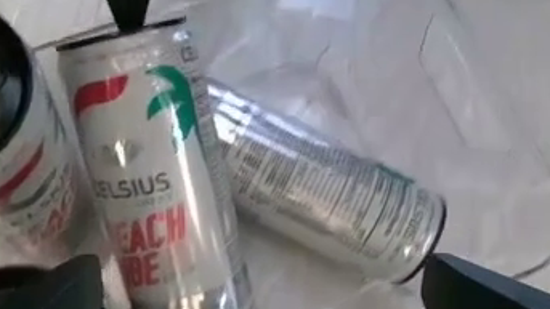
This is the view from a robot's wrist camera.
| lateral and vertical end effector move to the soda can seen at (130,72) (cm) | left: 4, then up: 3 |
| forward reach from the jaw tips to the soda can seen at (130,72) (cm) | 10 |
